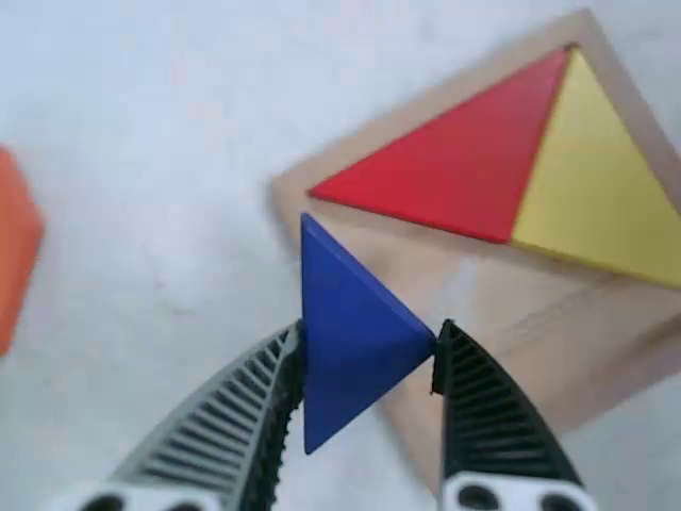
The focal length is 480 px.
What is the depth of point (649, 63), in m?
0.169
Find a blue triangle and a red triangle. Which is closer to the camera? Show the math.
Blue triangle: pixel (351, 331), depth ≈ 11.7 cm
Red triangle: pixel (458, 160), depth ≈ 16.5 cm
Depths: 11.7 < 16.5
Closer to the camera: blue triangle
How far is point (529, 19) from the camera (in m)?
0.174
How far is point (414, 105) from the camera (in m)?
0.170
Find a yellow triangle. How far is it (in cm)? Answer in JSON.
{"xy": [591, 196], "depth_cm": 16.0}
